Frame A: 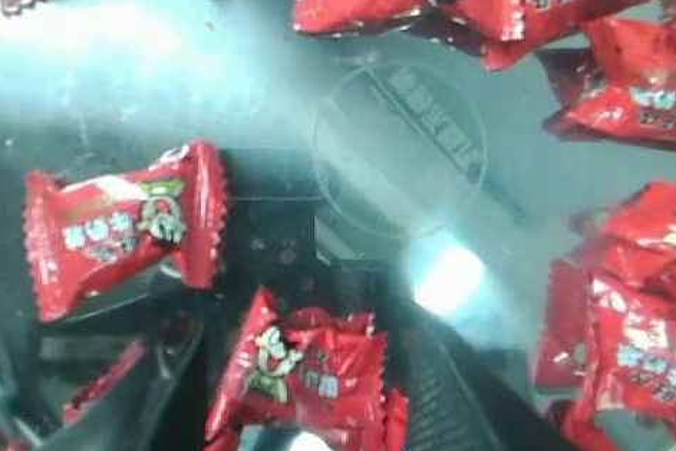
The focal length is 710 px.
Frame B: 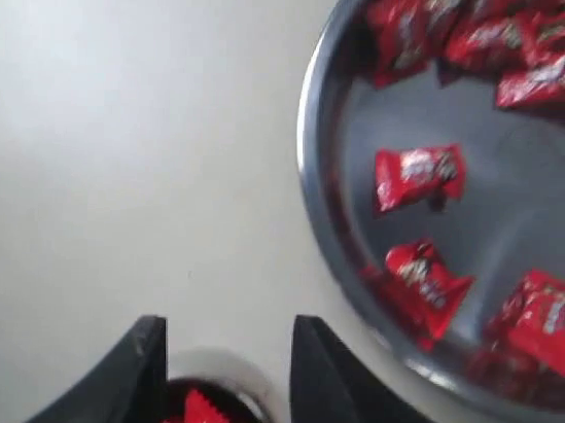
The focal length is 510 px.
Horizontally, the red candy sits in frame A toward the left.
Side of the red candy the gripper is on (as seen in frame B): left
